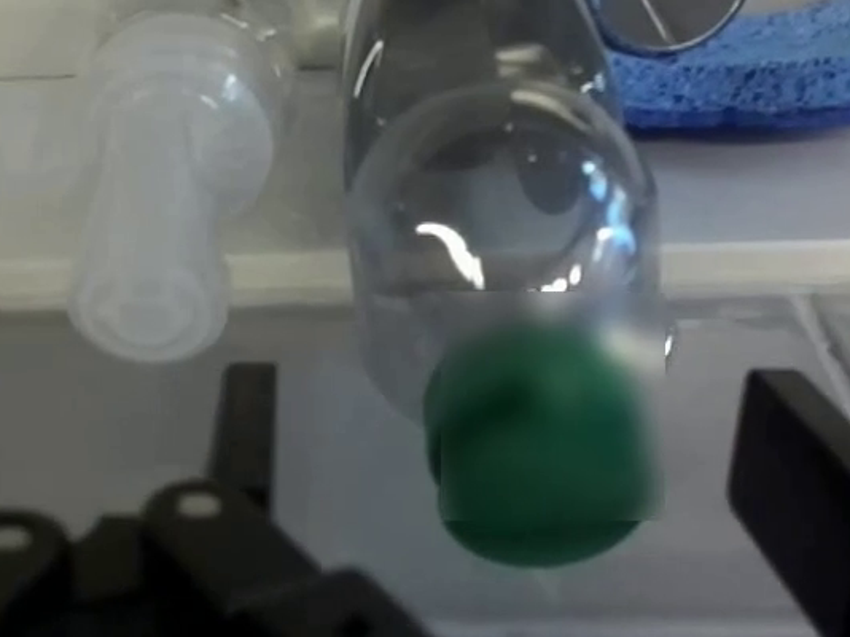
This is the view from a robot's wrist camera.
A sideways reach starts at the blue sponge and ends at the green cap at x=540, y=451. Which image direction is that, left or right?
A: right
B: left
B
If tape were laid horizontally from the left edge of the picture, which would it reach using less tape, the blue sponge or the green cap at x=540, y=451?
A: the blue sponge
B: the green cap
B
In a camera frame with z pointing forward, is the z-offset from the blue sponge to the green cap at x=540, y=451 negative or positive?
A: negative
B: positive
A
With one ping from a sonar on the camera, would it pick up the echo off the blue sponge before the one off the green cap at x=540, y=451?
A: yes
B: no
B
